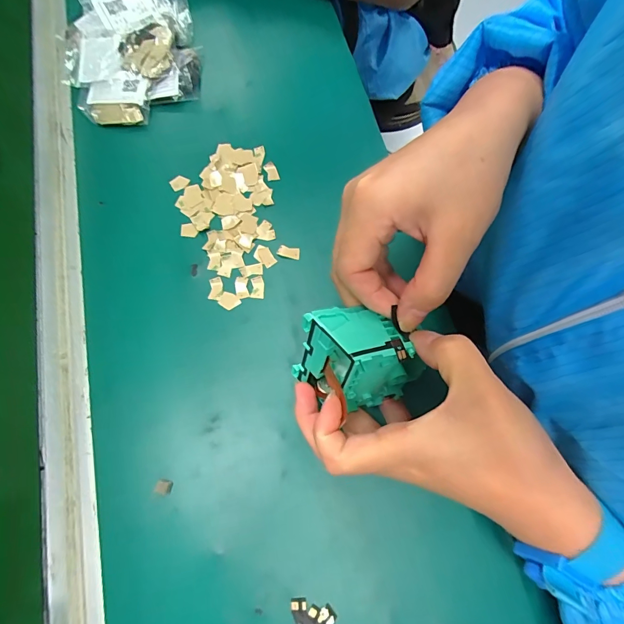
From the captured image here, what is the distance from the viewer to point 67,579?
0.26 m

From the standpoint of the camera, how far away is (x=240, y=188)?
0.37m

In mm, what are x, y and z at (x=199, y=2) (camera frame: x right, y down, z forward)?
(-130, -355, 449)

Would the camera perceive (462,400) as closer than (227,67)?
Yes

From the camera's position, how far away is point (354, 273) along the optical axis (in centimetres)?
21.4

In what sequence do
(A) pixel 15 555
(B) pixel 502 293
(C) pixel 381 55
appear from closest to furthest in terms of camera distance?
(B) pixel 502 293 → (A) pixel 15 555 → (C) pixel 381 55

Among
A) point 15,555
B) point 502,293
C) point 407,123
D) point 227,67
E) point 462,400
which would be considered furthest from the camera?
point 407,123

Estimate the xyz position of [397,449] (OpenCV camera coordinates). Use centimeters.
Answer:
(4.5, 7.3, 20.2)

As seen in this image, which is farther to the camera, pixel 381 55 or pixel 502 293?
pixel 381 55

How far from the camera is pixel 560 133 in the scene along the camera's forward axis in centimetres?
20.4

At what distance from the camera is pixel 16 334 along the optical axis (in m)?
0.52

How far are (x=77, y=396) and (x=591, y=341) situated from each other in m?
0.34

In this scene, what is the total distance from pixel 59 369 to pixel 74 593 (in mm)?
159

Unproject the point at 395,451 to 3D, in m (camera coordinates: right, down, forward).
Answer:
(0.044, 0.074, 0.203)

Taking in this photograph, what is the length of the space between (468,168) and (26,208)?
45.1 centimetres

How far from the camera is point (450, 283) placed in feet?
0.68

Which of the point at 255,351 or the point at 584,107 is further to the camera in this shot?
the point at 255,351

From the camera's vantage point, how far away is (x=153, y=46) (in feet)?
1.30

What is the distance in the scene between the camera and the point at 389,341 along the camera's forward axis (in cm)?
22.2

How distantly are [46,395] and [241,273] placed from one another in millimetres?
184

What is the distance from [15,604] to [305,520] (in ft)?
0.71

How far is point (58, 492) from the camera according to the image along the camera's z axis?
0.27 m

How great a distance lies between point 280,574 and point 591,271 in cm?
26.6
